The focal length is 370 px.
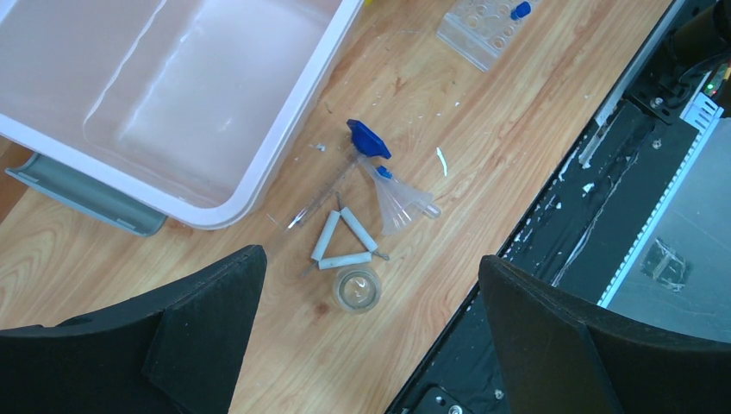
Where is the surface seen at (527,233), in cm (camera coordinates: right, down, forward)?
(17.5, 2.5, 41.9)

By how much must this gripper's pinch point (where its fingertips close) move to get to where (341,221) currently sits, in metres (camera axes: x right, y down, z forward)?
(-0.032, -0.007, 0.250)

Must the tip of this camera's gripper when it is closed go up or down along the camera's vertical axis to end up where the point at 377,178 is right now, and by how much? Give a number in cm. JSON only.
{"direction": "up", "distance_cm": 5.3}

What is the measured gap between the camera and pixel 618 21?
469mm

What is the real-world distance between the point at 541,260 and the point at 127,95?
47.1cm

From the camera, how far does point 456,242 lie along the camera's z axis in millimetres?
409

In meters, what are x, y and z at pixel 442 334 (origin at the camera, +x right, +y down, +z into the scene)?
(0.077, 0.134, 0.404)

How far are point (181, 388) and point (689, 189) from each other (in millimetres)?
563

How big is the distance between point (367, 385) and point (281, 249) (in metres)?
0.165

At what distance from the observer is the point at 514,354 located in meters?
0.110

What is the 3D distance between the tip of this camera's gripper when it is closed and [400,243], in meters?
0.256

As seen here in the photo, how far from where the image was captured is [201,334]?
9.5 centimetres

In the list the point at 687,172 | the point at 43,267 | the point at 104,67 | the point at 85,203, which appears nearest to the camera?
the point at 85,203

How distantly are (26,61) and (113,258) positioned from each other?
187mm

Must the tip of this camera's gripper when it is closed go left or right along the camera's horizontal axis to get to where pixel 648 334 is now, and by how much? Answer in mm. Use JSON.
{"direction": "right", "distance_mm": 55}

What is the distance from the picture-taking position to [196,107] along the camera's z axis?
395 millimetres

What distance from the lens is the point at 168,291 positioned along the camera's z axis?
0.095 metres

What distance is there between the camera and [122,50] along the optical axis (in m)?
0.344

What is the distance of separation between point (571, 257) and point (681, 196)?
0.165 m

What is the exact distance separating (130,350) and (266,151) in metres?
0.199

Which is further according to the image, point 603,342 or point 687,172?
point 687,172

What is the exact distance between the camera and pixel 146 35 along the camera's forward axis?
1.188 ft

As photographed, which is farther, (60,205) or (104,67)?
(60,205)

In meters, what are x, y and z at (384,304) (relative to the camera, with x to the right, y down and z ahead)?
(0.013, 0.099, 0.393)

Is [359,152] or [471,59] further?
[471,59]

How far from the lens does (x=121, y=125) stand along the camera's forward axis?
0.376 metres

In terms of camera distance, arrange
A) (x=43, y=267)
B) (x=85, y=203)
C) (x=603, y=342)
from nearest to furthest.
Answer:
(x=603, y=342) → (x=85, y=203) → (x=43, y=267)
